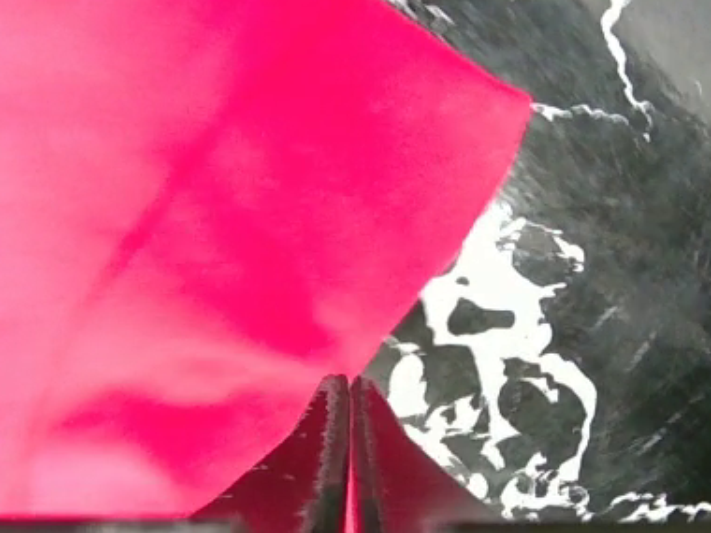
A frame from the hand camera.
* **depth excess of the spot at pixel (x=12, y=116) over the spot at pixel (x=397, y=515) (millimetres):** 74
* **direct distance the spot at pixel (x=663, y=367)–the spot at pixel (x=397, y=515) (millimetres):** 130
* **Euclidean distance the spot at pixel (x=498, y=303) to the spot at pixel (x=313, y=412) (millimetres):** 73
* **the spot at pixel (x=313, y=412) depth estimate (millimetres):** 122
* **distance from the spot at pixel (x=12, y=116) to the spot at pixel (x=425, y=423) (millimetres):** 120
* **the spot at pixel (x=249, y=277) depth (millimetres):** 162
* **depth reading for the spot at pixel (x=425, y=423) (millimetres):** 188
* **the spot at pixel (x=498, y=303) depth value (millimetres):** 180
